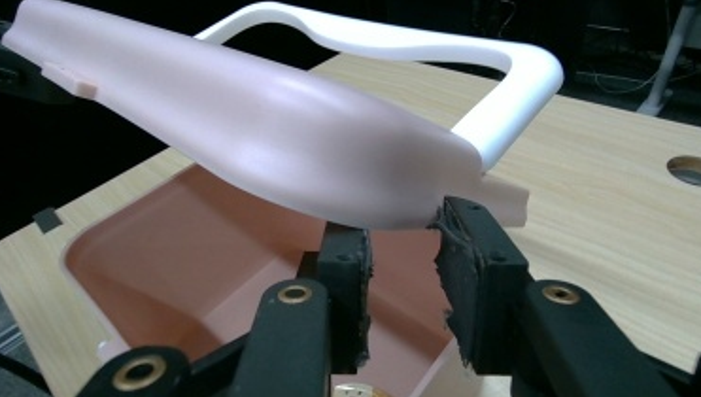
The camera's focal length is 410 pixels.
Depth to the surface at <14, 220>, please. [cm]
100.1
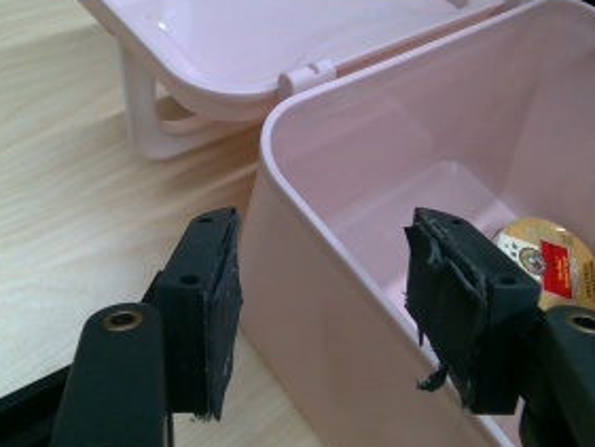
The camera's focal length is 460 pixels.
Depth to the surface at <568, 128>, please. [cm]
27.1
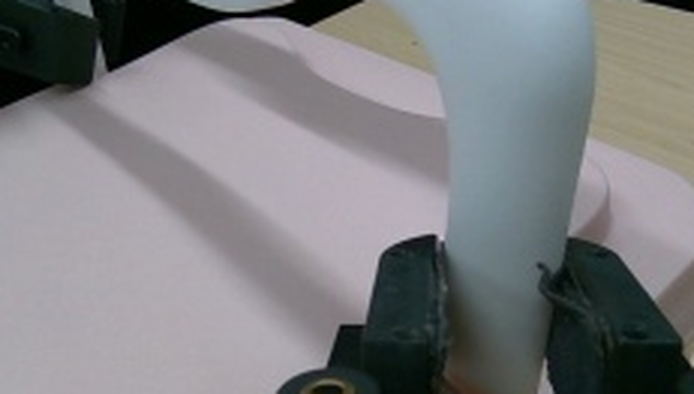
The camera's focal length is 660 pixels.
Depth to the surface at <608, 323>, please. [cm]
7.1
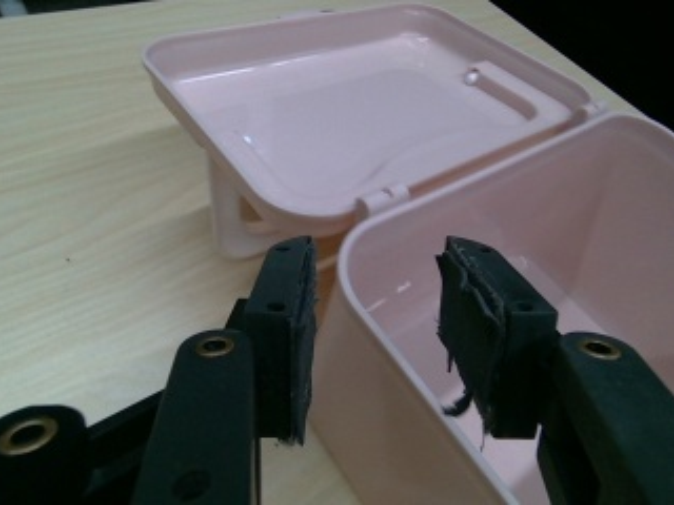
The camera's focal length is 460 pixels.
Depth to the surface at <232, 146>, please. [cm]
19.7
